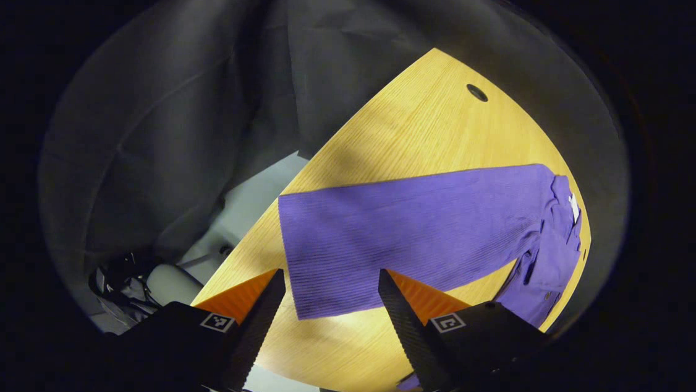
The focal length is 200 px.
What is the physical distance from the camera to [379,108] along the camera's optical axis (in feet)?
0.80

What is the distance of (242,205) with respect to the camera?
0.85m

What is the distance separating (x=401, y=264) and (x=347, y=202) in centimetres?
9.1

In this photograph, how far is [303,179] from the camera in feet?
0.64

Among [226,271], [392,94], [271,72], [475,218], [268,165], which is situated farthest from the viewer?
[268,165]

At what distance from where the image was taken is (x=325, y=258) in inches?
6.89

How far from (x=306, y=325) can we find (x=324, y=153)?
0.20 metres

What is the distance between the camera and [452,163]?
234 mm

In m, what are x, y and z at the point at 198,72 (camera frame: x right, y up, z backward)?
(-0.286, 0.277, -0.225)

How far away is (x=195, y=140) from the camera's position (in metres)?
0.38

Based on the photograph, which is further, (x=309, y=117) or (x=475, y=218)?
(x=309, y=117)

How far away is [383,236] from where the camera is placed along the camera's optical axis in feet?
0.62

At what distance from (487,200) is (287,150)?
2.858ft

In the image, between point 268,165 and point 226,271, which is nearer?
point 226,271

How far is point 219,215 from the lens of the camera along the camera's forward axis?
805mm

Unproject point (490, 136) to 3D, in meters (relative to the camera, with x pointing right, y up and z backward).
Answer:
(0.258, 0.117, -0.271)

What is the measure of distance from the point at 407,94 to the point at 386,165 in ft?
0.51
